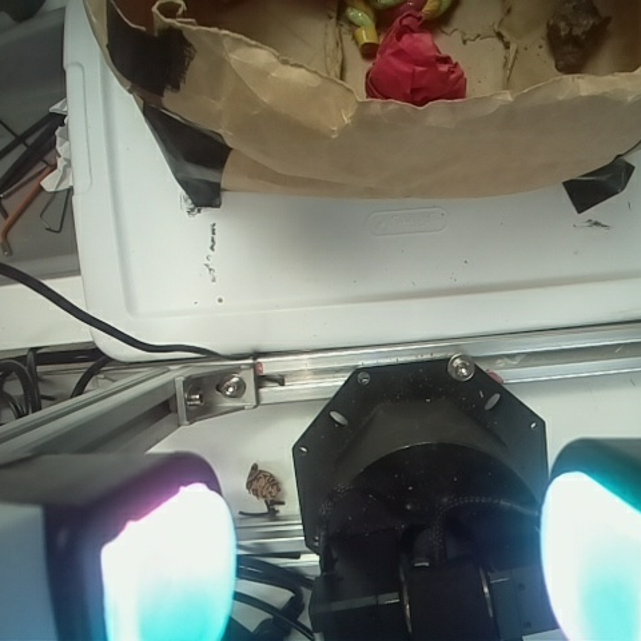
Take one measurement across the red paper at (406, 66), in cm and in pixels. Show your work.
True size ≈ 4.4 cm
Endpoints: (366, 90), (438, 49)
Apparent size = √((438 - 366)² + (90 - 49)²) = 83 px
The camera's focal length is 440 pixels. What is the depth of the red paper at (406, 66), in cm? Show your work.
Depth = focal length × true size / apparent size = 440 × 4.4 / 83 = 23.3 cm
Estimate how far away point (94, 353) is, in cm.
31.4
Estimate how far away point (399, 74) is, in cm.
22.6
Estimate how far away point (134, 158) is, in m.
0.289
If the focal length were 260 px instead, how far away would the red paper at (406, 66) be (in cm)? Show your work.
Depth = focal length × true size / apparent size = 260 × 4.4 / 83 = 13.8 cm
